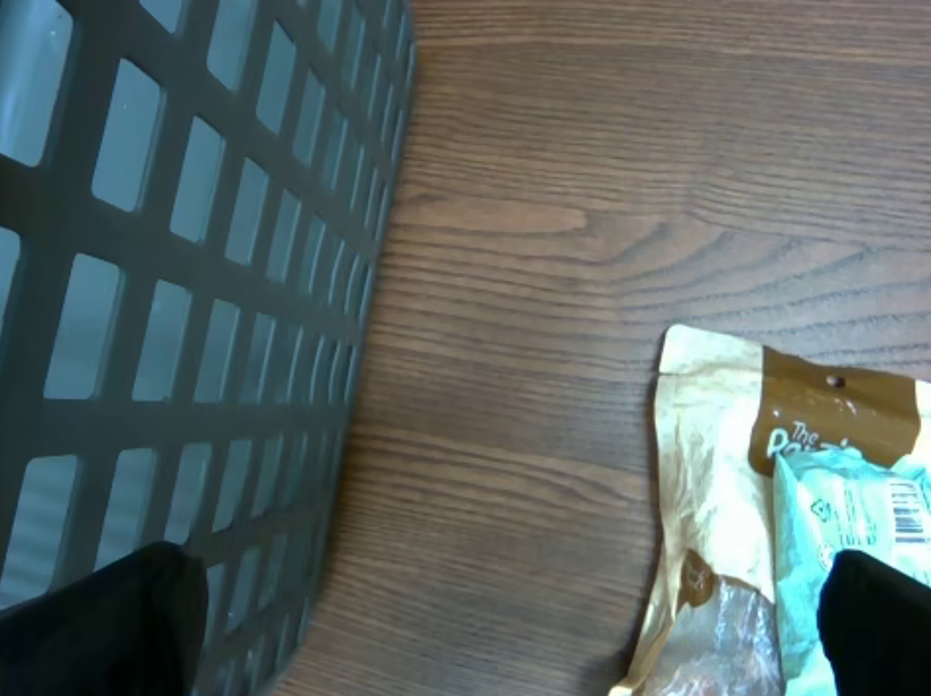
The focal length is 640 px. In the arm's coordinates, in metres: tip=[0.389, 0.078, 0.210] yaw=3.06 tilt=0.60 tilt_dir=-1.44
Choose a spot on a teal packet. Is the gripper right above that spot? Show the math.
Teal packet: pixel (855, 504)
Going straight down, the gripper lands at: (560, 482)
Offset right in the image ~ 0.116 m
Offset up in the image ~ -0.004 m
Image right, in the arm's axes = (cos(yaw), sin(yaw)) = (cos(3.06), sin(3.06)) = (-0.997, 0.082)
Image up, in the arm's axes = (-sin(yaw), cos(yaw)) = (-0.082, -0.997)
Move = offset right * image right + offset up * image up = 0.116 * (-0.997, 0.082) + (-0.004) * (-0.082, -0.997) = (-0.115, 0.014) m
Goal = tip + move = (0.389, 0.078) + (-0.115, 0.014) = (0.274, 0.092) m
Length of the move = sqrt((-0.115)**2 + 0.014**2) = 0.116 m
Lined up (within 0.02 m)? 0.116 >= 0.02, so no
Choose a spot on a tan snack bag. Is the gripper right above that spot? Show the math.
Tan snack bag: pixel (754, 404)
Going straight down, the gripper lands at: (560, 482)
Offset right in the image ~ 0.083 m
Offset up in the image ~ 0.036 m
Image right, in the arm's axes = (cos(yaw), sin(yaw)) = (cos(3.06), sin(3.06)) = (-0.997, 0.082)
Image up, in the arm's axes = (-sin(yaw), cos(yaw)) = (-0.082, -0.997)
Move = offset right * image right + offset up * image up = 0.083 * (-0.997, 0.082) + 0.036 * (-0.082, -0.997) = (-0.086, -0.029) m
Goal = tip + move = (0.389, 0.078) + (-0.086, -0.029) = (0.303, 0.049) m
Length of the move = sqrt((-0.086)**2 + (-0.029)**2) = 0.091 m
Lined up (within 0.02 m)? 0.091 >= 0.02, so no
